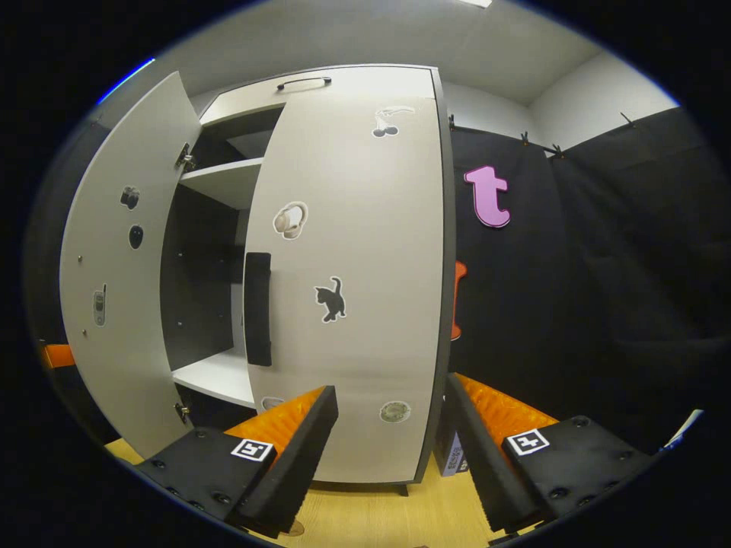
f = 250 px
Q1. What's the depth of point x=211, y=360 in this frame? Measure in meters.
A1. 0.471 meters.

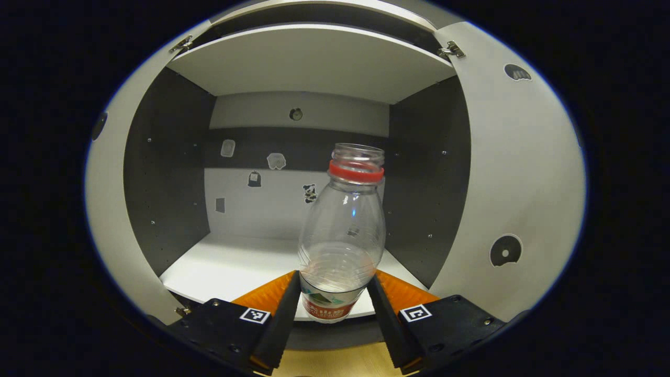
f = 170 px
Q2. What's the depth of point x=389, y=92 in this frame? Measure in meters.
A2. 0.315 meters.

